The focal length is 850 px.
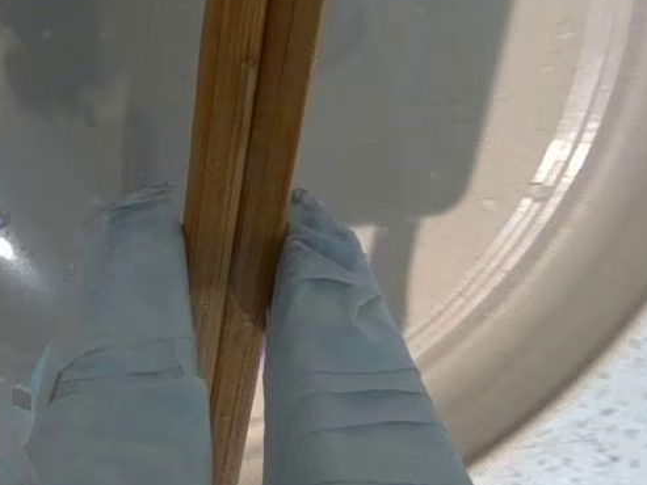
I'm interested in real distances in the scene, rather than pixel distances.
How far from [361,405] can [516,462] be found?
0.477 ft

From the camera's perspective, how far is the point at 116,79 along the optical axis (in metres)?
0.142

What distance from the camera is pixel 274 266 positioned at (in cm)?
12.0

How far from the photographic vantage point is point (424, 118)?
0.166 meters

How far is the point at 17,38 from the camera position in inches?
5.29

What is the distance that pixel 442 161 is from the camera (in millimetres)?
171

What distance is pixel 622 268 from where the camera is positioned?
0.176 metres

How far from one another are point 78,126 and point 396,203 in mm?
64

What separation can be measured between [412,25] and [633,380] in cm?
11.7

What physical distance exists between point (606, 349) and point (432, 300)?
0.033 meters

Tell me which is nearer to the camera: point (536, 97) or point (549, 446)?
point (536, 97)

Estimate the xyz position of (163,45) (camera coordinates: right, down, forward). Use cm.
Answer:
(-2.7, -3.4, 14.3)

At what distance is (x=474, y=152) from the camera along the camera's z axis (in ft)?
0.563

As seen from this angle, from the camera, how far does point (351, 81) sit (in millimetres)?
158

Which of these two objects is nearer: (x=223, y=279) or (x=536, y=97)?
(x=223, y=279)

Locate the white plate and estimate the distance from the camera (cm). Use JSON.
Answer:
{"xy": [610, 186], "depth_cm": 17.6}

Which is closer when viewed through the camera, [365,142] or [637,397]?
[365,142]

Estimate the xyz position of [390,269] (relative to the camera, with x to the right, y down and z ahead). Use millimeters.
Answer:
(12, 5, 177)
